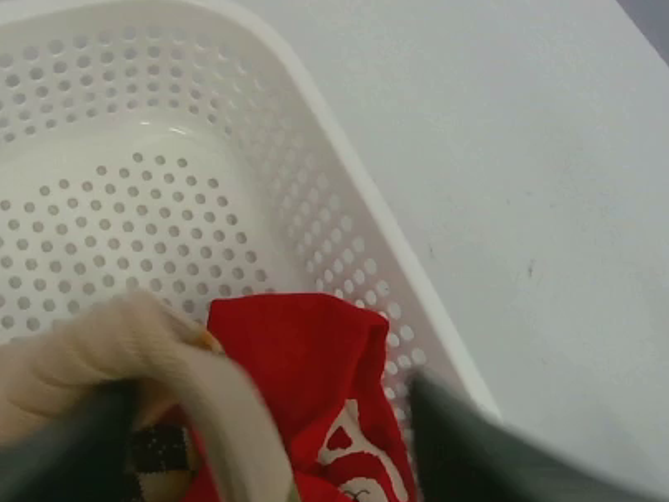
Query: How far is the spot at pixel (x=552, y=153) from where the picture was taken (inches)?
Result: It's roughly 17.2 in from the lens.
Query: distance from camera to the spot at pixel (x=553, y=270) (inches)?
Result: 16.0 in.
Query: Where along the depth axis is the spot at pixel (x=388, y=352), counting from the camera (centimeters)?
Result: Estimated at 30.9 cm.
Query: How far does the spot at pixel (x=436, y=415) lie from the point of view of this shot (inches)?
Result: It's 4.8 in away.
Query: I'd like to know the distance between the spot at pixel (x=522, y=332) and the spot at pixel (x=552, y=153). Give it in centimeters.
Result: About 12.5 cm.
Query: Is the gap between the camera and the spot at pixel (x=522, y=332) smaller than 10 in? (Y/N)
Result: N
